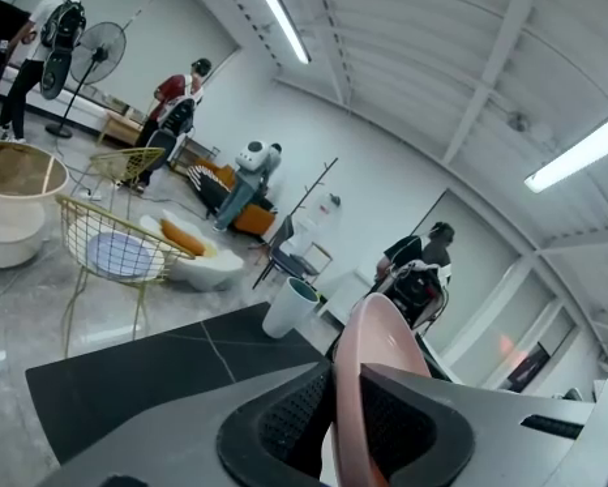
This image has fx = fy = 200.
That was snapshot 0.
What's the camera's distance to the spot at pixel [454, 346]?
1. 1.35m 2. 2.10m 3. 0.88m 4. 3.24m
2
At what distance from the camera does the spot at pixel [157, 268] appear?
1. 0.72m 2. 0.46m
1
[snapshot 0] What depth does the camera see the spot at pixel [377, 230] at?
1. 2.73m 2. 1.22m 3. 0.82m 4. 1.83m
1
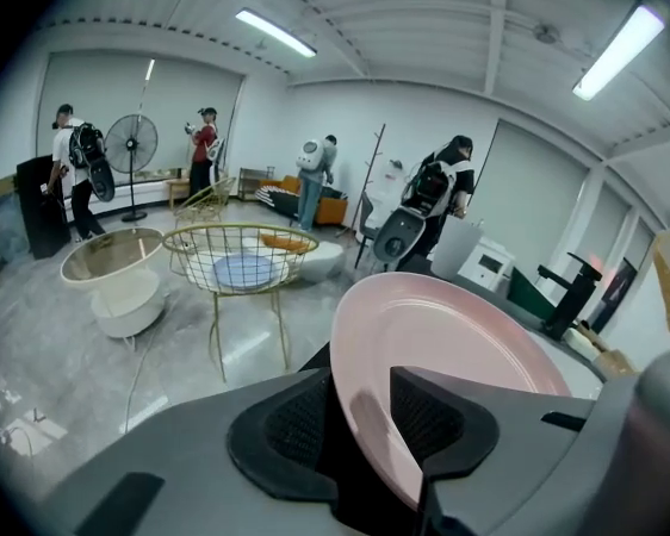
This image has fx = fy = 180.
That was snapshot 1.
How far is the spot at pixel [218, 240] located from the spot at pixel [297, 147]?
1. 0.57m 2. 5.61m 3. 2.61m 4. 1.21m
3
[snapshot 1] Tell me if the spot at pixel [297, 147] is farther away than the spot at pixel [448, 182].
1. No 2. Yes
2
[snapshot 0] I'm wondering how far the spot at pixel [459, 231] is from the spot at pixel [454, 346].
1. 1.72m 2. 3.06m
1
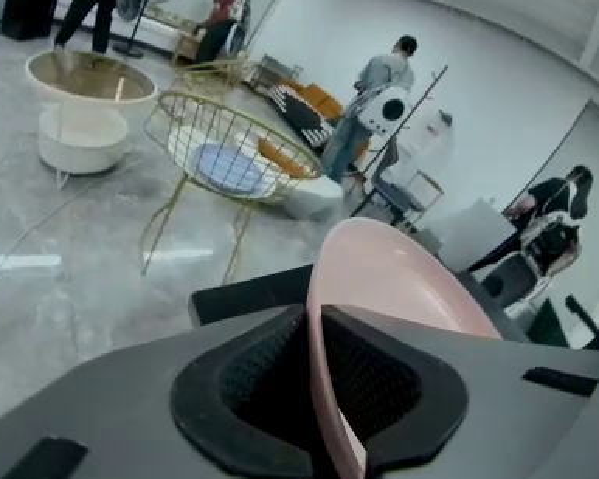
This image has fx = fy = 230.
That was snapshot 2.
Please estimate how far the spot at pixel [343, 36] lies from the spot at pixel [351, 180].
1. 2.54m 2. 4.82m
1
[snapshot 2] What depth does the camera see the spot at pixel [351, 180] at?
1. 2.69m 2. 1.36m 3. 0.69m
1
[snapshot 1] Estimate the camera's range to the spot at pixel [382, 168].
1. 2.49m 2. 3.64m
1
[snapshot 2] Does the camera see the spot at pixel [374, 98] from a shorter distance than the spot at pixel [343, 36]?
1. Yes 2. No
1
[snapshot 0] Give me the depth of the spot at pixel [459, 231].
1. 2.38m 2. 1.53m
1
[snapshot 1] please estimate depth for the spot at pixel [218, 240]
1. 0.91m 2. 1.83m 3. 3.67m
2
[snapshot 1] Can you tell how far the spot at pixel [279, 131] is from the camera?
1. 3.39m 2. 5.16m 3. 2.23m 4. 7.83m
1
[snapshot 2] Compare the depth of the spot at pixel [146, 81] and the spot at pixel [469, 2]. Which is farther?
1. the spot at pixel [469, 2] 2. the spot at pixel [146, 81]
1
